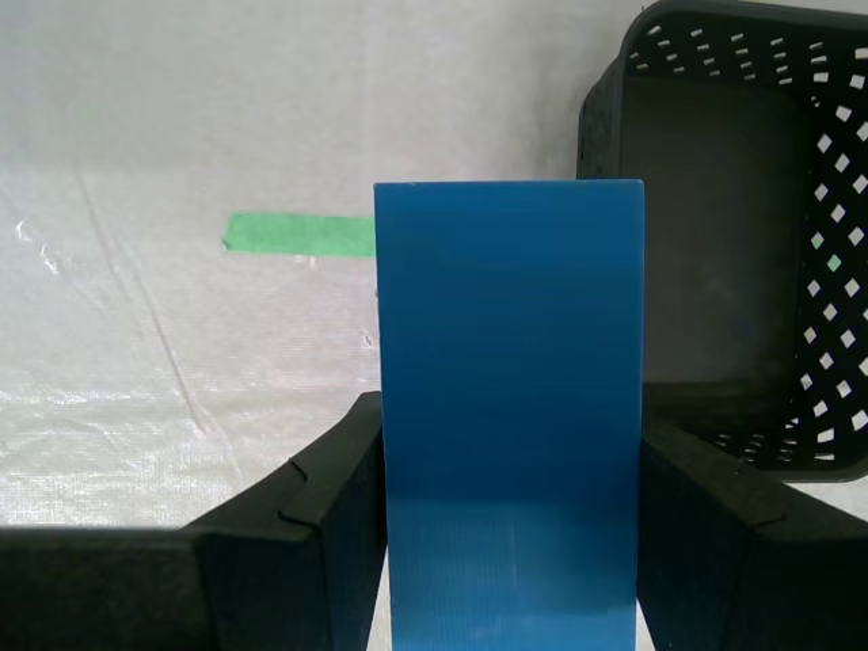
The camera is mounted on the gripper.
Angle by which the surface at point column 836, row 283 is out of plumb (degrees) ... 4
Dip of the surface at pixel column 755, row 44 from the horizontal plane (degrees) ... 85
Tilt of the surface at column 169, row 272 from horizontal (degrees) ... 0
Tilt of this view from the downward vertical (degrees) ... 6
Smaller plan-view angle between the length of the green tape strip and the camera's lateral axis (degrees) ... 2
